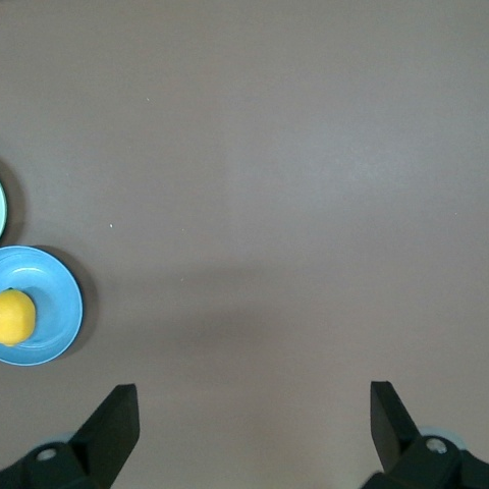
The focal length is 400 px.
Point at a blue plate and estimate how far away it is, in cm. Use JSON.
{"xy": [25, 269], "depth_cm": 64.0}
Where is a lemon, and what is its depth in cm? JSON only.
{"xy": [11, 310], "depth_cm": 59.4}
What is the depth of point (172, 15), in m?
0.606
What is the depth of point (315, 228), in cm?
63.7
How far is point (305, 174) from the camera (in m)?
0.628
